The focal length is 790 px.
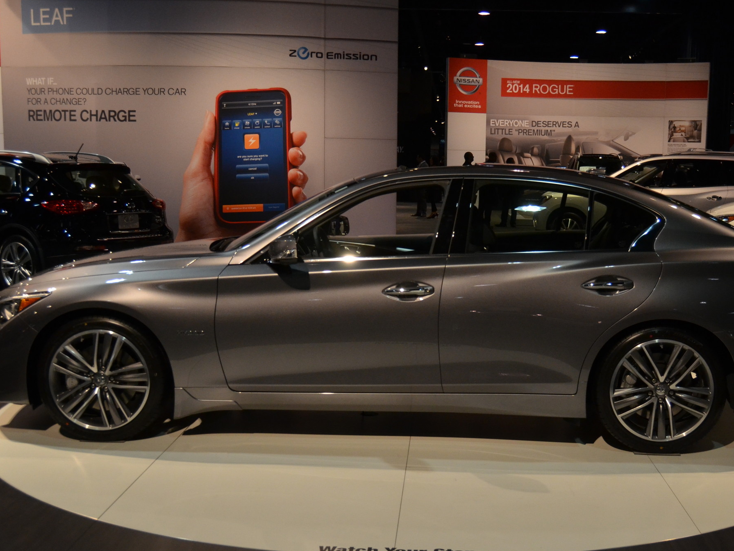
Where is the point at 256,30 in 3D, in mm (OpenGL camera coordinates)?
(-1465, 3255, -10795)

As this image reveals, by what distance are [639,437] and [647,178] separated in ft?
27.3

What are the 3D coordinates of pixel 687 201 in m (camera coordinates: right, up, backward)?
(4.65, 1.07, -11.26)

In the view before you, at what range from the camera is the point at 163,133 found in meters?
11.1

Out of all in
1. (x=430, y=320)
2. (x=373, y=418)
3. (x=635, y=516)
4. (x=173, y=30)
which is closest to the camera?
(x=635, y=516)

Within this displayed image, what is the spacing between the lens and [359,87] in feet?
35.5

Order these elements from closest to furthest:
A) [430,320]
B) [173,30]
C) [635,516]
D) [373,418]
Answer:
[635,516], [430,320], [373,418], [173,30]

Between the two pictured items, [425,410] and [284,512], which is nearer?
[284,512]

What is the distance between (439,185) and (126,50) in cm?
825

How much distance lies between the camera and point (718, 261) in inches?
148

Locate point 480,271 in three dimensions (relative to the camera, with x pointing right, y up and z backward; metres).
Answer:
(0.55, 0.02, -3.81)

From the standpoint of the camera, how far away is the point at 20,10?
11.2 metres

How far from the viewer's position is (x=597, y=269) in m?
3.77

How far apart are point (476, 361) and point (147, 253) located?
6.23 ft

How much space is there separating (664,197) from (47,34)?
963 cm

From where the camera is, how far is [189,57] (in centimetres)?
1091

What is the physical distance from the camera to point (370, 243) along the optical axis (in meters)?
4.66

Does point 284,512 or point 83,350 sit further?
point 83,350

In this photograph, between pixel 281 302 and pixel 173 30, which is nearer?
pixel 281 302

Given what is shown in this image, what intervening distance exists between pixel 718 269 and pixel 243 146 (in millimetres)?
7996

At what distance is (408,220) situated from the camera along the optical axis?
21.3 m

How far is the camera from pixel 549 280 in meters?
3.76

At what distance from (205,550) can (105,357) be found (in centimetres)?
143
